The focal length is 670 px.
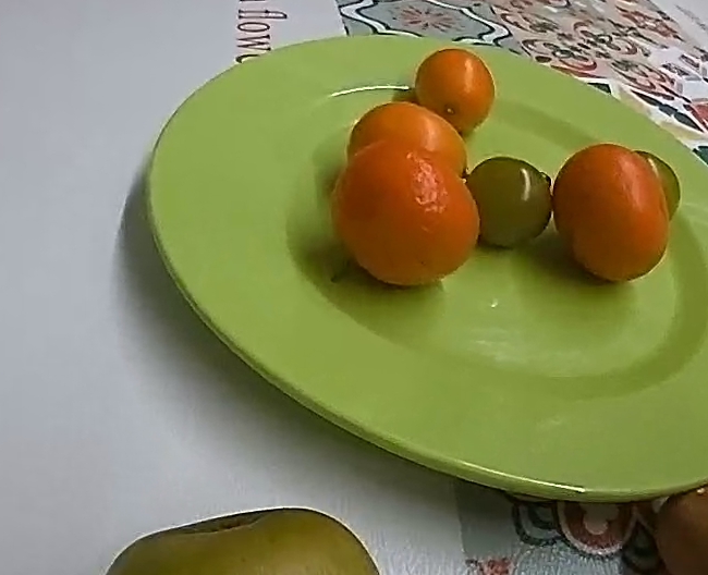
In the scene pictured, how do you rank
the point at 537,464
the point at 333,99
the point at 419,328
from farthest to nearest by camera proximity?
the point at 333,99 → the point at 419,328 → the point at 537,464

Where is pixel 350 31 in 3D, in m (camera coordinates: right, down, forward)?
(0.002, -0.136, 0.336)

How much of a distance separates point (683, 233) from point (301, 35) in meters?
0.204

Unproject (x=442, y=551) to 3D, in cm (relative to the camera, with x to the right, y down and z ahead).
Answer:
(2.1, 5.8, 14.0)

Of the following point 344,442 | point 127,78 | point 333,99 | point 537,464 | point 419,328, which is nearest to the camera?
point 537,464

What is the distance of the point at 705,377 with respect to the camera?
0.173m

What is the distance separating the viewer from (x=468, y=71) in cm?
24.5

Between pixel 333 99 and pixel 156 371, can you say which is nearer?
pixel 156 371

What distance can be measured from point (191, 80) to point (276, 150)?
0.283ft

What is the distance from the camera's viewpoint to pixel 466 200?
0.176 metres

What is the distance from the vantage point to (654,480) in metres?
0.137

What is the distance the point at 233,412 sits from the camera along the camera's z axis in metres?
0.160

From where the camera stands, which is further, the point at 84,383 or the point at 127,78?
the point at 127,78

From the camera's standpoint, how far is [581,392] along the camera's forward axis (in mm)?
166

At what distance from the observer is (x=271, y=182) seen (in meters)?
0.210

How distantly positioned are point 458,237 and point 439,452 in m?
0.060

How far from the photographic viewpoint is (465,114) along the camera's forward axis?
0.247 metres

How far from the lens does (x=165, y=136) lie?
8.05 inches

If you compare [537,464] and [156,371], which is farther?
[156,371]

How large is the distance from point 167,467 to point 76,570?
0.032m

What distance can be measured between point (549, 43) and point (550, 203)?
21.9 cm

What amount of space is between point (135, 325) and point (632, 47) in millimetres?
377

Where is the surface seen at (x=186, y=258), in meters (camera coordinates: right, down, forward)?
(-0.042, -0.008, 0.166)
